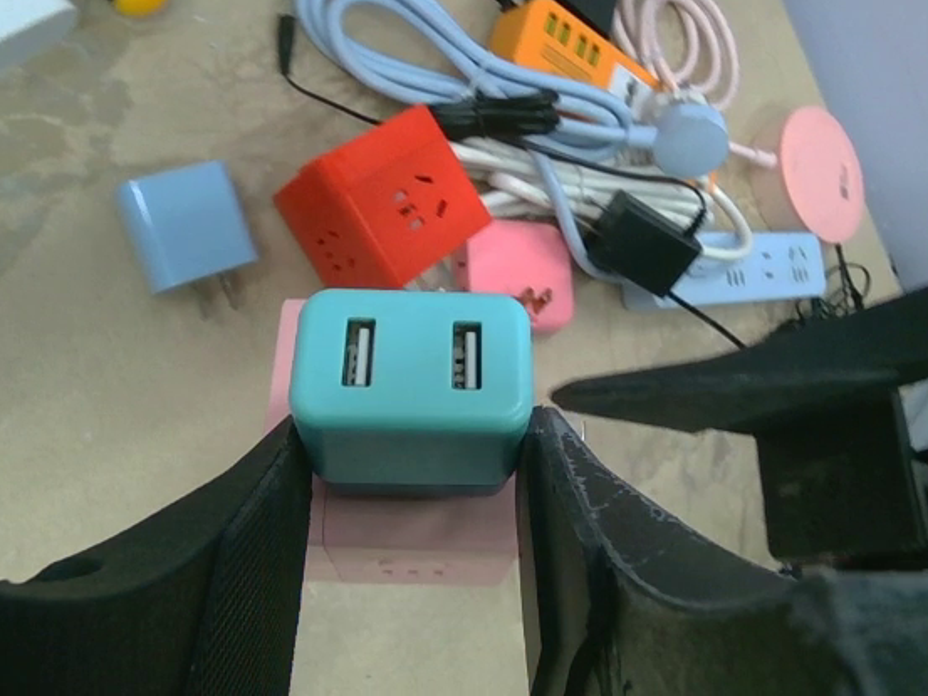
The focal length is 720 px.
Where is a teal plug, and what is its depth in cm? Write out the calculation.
Location: (413, 364)
Edge pixels: (290, 390), (532, 396)
Size in the image = √((532 − 290)² + (396 − 390)²) = 242 px
Real size ≈ 4.0 cm
Distance from the camera = focal length × real size / size in the image = 720 × 4.0 / 242 = 11.9 cm
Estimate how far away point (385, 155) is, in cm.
28.3
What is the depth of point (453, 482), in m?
0.140
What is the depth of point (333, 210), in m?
0.280
